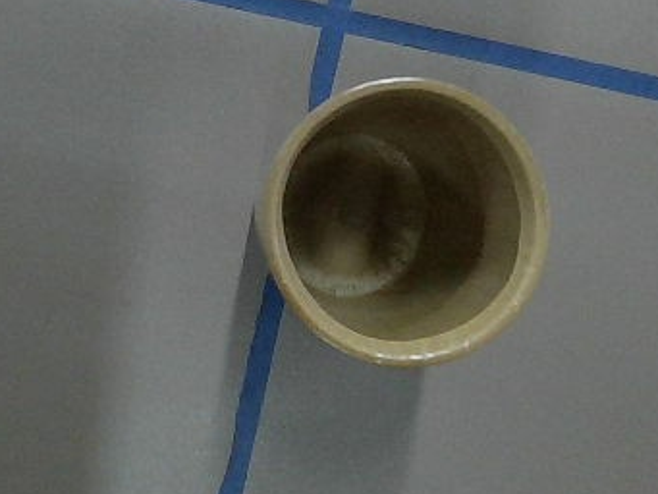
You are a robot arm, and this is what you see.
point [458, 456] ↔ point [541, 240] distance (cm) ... 12.6
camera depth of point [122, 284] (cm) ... 37.5
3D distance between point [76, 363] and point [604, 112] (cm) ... 24.9
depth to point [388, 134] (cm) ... 36.4
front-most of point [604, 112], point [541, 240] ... point [541, 240]
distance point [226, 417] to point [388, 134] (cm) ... 13.8
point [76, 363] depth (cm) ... 37.5
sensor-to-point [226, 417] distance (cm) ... 38.4
